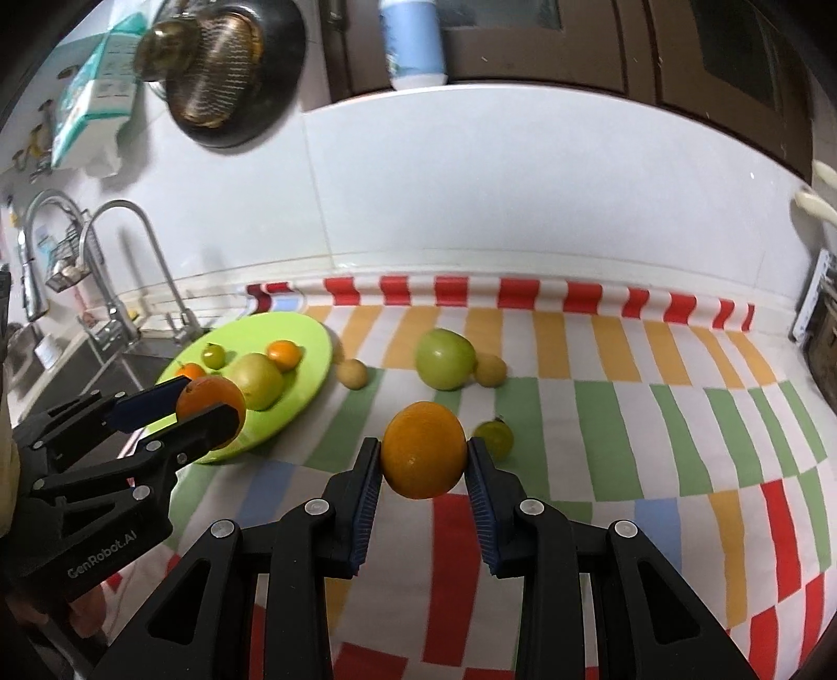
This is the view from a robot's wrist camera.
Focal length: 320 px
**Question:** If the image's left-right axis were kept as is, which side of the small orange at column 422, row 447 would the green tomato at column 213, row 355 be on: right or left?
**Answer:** left

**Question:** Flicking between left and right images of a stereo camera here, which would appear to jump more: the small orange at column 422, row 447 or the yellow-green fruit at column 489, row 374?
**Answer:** the small orange

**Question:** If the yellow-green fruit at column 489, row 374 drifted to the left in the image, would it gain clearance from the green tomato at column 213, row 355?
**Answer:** no

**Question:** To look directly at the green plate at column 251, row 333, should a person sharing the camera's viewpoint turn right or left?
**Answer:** left

